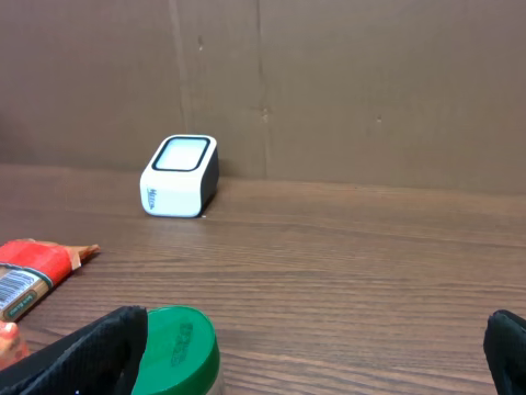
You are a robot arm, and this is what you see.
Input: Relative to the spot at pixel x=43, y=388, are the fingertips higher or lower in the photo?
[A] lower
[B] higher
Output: [B]
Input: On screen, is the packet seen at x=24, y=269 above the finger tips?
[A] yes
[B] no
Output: [A]
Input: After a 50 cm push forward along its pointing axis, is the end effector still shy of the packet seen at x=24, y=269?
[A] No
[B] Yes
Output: [A]
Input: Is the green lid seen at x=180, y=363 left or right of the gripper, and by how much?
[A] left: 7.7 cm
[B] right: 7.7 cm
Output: [A]
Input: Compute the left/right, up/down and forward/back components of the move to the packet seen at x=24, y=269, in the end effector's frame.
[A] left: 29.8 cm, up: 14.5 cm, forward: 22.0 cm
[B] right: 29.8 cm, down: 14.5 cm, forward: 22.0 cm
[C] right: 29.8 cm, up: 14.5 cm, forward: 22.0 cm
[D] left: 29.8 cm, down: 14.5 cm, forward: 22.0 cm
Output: [D]
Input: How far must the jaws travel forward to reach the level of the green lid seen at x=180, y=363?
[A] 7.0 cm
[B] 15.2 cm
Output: [A]
